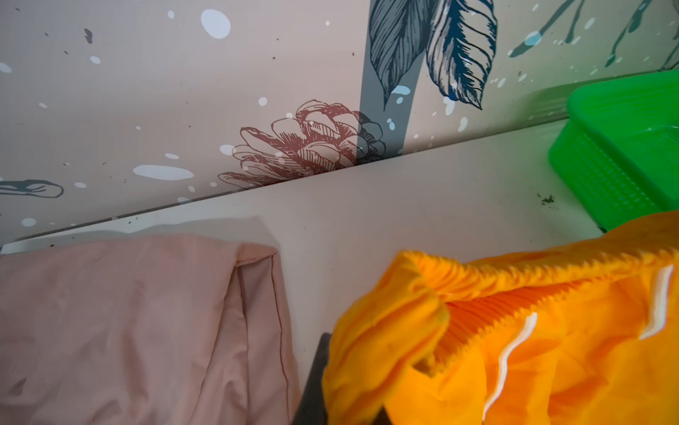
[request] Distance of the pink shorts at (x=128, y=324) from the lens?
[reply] About 24.9 cm.
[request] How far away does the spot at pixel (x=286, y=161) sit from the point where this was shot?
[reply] About 37.4 cm.
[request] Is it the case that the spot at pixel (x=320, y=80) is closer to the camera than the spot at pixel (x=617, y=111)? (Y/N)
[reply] Y.
